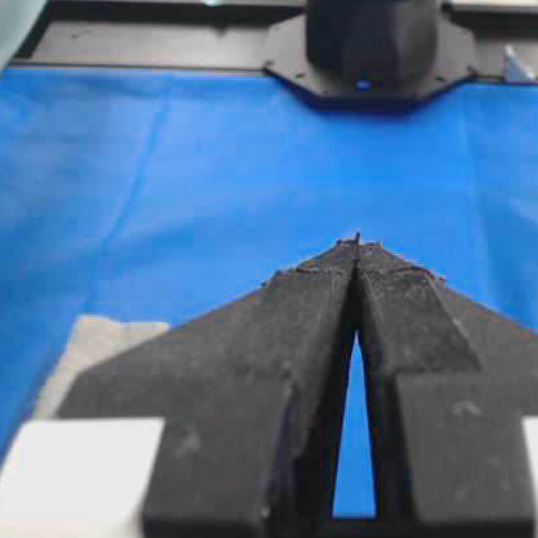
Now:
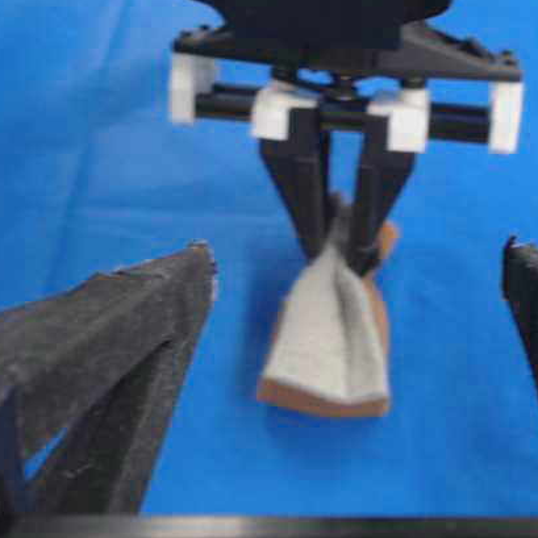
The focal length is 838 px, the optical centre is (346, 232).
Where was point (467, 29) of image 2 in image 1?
[413, 216]
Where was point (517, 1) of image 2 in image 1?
[452, 198]
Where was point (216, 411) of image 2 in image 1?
hidden
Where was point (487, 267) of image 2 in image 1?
hidden
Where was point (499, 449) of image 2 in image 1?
hidden
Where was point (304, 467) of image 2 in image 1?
hidden
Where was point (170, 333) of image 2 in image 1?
on the gripper
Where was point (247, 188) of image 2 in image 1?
hidden
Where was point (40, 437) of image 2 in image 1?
on the gripper
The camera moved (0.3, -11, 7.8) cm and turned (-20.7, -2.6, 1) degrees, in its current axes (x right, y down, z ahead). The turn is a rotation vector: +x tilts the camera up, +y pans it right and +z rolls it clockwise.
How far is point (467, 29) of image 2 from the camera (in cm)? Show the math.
Same point in image 1: (413, 216)
Lens distortion: small
Without the rotation = (413, 216) rotated by (20.7, 2.6, -1) degrees = (455, -106)
Shift in y = -106 − 29 = -135 px
Pixels from centre = -106 − 232 = -338 px
Depth = (focal length × move down − pixels from centre × move ahead) / shift = (838 × (-11) − (-338) × 7.8) / (-135) = (-9218 − (-2636.4)) / (-135) = -6581.6 / (-135) = 48.8 cm
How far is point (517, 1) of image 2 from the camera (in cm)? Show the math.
Same point in image 1: (452, 198)
Lens distortion: small
Without the rotation = (452, 198) rotated by (20.7, 2.6, -1) degrees = (499, -128)
Shift in y = -128 − 1 = -129 px
Pixels from centre = -128 − 232 = -360 px
Depth = (focal length × move down − pixels from centre × move ahead) / shift = (838 × (-11) − (-360) × 7.8) / (-129) = (-9218 − (-2808)) / (-129) = -6410 / (-129) = 49.7 cm
